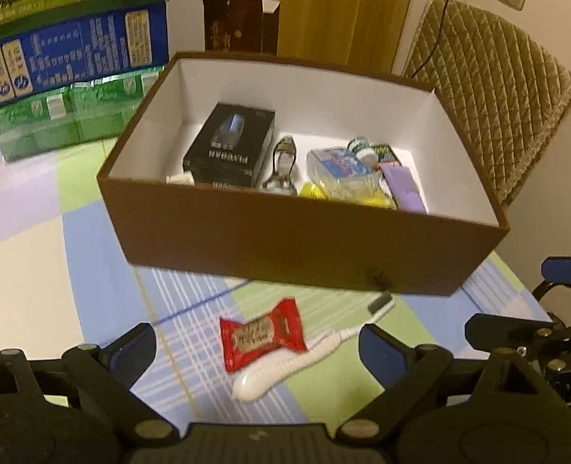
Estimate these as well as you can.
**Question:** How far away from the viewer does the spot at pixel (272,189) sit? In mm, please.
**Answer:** 408

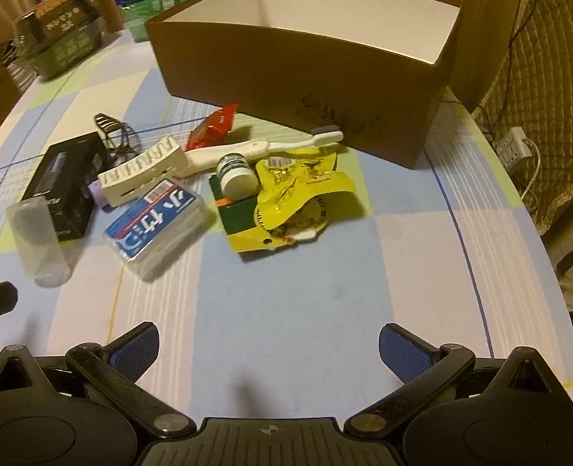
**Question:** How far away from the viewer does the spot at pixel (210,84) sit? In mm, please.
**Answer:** 364

